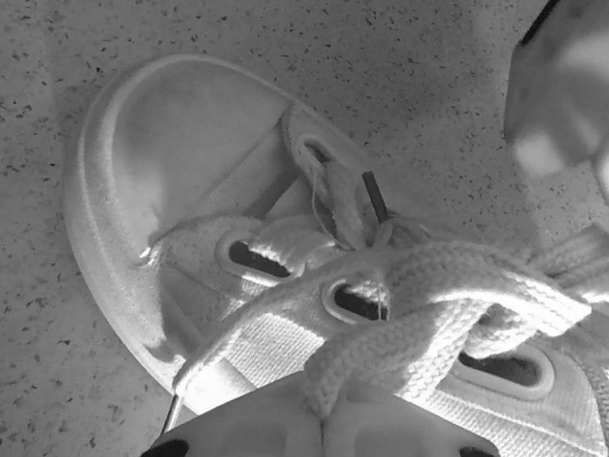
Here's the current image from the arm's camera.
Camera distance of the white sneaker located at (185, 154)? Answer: approximately 4.7 inches
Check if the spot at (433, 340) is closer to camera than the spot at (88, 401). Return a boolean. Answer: true
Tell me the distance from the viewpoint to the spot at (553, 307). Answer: approximately 3.0 inches
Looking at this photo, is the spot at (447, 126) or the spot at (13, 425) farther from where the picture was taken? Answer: the spot at (447, 126)
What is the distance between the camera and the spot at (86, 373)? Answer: approximately 5.4 inches
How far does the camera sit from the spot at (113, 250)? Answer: approximately 4.5 inches
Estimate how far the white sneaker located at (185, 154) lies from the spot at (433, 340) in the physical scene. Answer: approximately 3.2 inches
